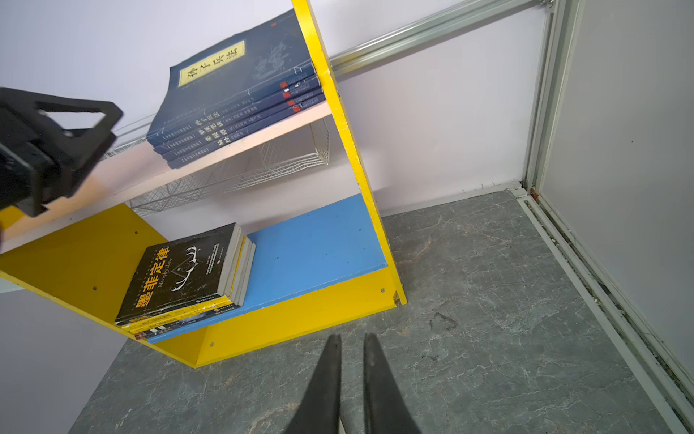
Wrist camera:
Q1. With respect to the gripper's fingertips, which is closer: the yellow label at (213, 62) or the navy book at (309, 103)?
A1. navy book

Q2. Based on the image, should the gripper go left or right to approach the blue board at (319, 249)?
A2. left

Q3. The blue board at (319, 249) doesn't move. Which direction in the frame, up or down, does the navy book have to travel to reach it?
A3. down

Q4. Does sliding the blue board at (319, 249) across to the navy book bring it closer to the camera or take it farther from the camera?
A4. closer

